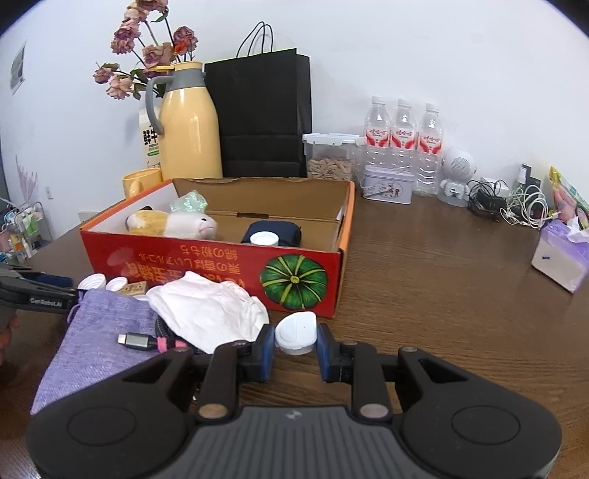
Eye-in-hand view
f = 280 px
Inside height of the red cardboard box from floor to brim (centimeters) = 7.0 centimeters
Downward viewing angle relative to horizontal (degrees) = 26°
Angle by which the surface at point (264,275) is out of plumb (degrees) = 2°
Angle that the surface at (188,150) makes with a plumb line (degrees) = 1°
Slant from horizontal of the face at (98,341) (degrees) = 14°
